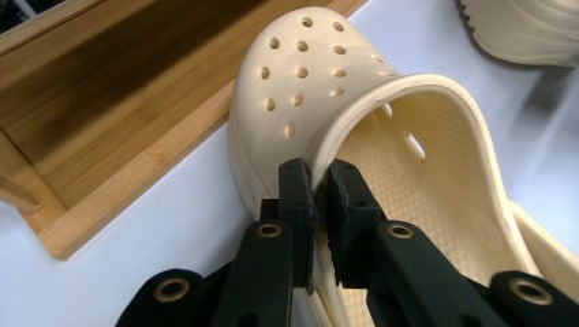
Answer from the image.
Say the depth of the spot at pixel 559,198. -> 19 cm
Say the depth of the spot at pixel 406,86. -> 11 cm
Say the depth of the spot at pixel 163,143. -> 21 cm
